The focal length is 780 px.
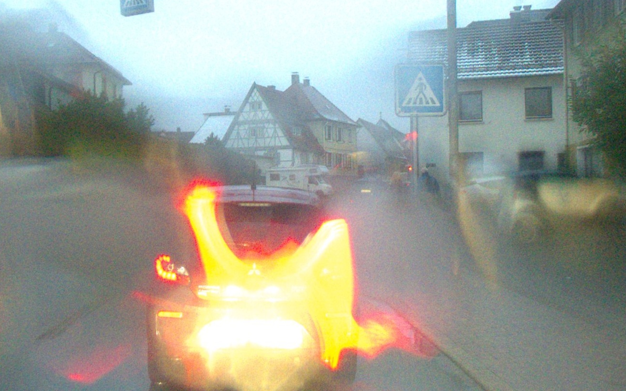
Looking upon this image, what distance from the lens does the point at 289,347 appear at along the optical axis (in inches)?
214

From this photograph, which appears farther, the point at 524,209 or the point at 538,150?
the point at 538,150

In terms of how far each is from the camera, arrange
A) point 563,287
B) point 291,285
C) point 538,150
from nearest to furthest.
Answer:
point 291,285, point 563,287, point 538,150

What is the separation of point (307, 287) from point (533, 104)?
3316cm

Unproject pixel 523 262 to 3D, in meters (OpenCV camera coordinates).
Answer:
(3.70, 1.12, 13.97)

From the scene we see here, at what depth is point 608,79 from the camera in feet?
51.3

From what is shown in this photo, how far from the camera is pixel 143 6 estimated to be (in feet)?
61.4

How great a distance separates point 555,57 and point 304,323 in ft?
110

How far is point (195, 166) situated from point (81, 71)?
2183cm

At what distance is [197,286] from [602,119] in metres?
12.2

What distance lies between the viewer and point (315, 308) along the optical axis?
552 cm

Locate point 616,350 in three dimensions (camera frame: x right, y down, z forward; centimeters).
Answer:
(259, 127, 685)

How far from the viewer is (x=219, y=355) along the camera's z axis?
5.37 metres

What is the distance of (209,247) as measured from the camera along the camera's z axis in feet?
18.1

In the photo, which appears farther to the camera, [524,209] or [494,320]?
[524,209]

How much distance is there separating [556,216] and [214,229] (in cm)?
1290

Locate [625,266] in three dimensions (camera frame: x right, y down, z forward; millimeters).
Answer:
(5026, 1086, 12883)

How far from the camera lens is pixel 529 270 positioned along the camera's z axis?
42.1ft

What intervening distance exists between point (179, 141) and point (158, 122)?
350 centimetres

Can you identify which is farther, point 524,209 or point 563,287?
point 524,209

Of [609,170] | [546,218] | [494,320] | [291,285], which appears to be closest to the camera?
[291,285]

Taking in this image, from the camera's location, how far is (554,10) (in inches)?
1198

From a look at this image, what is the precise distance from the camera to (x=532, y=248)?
645 inches
